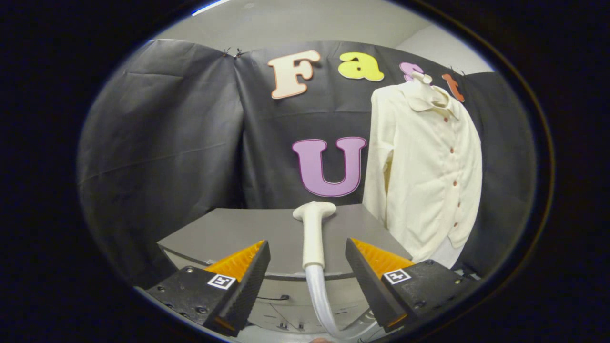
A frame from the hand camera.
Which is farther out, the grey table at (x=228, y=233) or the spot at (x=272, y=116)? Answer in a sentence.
The spot at (x=272, y=116) sits farther back.
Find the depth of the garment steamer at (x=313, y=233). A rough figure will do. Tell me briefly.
About 10 inches.
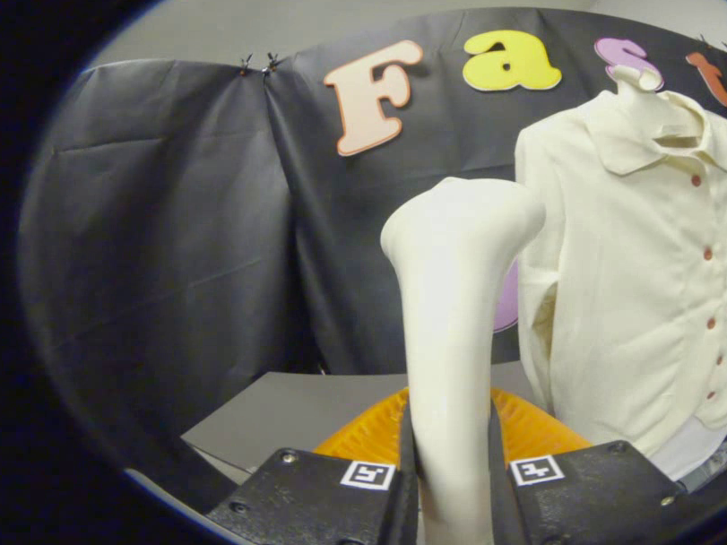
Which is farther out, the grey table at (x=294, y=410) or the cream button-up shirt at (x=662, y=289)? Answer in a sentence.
The grey table sits farther back.
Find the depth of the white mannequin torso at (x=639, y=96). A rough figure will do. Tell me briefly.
About 6 inches.
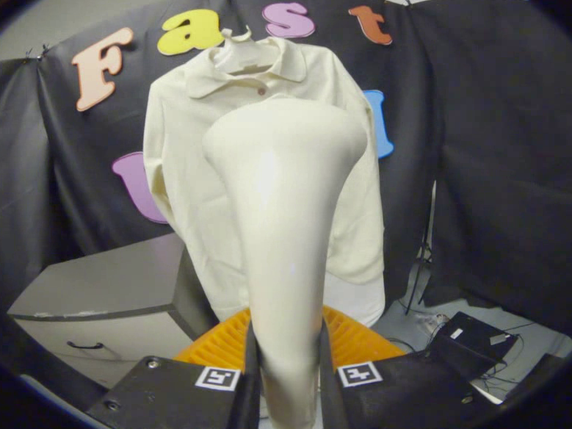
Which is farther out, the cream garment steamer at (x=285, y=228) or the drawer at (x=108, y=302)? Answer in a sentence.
The drawer sits farther back.
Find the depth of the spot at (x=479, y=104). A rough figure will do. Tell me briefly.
About 26 inches.
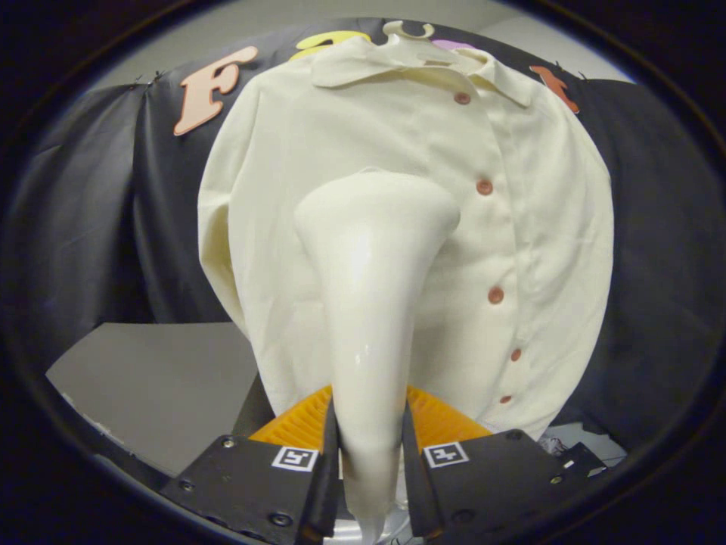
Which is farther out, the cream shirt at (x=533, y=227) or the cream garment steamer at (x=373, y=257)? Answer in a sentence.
The cream shirt sits farther back.
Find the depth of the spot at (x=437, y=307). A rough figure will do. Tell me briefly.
About 7 inches.
